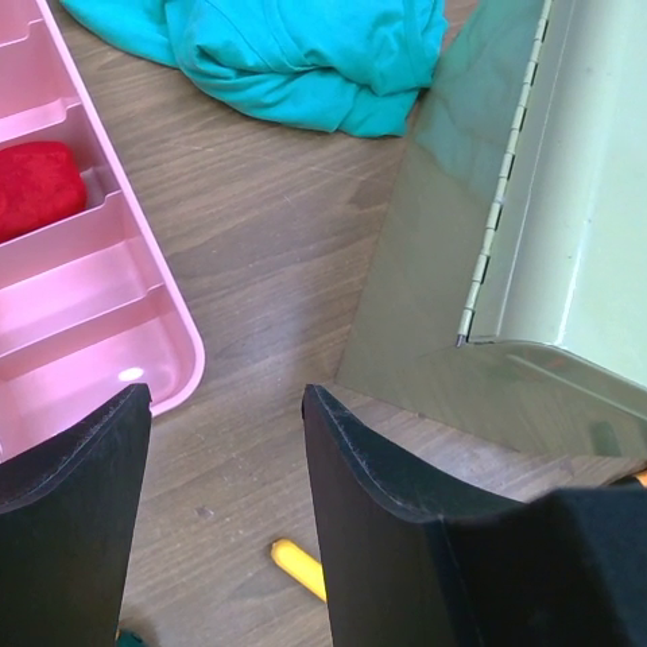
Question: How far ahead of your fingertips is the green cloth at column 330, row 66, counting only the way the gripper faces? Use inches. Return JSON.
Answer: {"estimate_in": 12.2}

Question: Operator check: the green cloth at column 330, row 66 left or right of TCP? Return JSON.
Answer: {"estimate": "right"}

